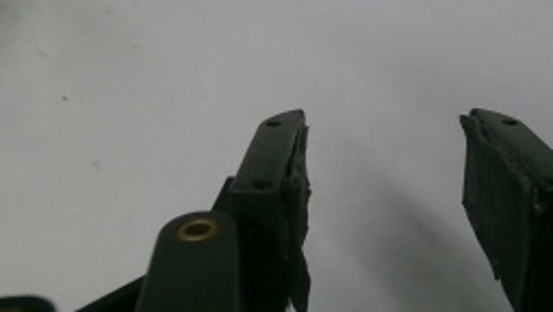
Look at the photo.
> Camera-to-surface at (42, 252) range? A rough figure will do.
The estimated depth of the surface at (42, 252) from the camera is 15 cm.
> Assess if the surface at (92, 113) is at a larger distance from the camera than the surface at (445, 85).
yes
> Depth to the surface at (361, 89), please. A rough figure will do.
In this image, the depth of the surface at (361, 89) is roughly 15 cm.
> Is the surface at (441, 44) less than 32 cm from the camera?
yes
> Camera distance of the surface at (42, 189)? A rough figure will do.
The distance from the camera to the surface at (42, 189) is 16 cm.
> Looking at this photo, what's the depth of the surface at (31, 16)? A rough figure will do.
The surface at (31, 16) appears at a camera distance of 19 cm.
